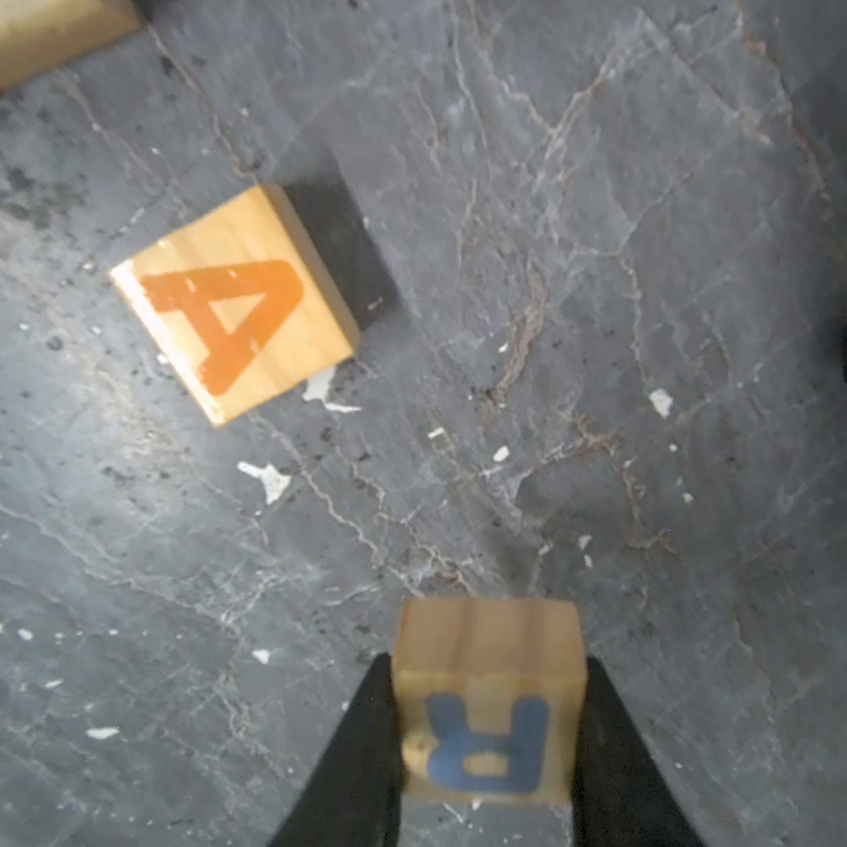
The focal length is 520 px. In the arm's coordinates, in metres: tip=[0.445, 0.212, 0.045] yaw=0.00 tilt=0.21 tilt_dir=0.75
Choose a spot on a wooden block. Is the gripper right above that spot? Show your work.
Wooden block: at (489, 658)
Going straight down, the gripper lands at: (499, 680)
Gap right in the image ≈ -0.003 m
Gap up in the image ≈ 0.015 m
Image right, in the arm's axes = (cos(yaw), sin(yaw)) = (cos(0.00), sin(0.00)) = (1.000, 0.000)
Image up, in the arm's axes = (-sin(yaw), cos(yaw)) = (0.000, 1.000)
Move = gap right × image right + gap up × image up = -0.003 × (1.000, 0.000) + 0.015 × (0.000, 1.000) = (-0.003, 0.015) m
New position = tip + move = (0.445, 0.212) + (-0.003, 0.015) = (0.442, 0.227) m
Distance to move = √((-0.003)² + 0.015²) = 0.015 m
Lined up (within 0.02 m)? 0.015 < 0.02, so yes
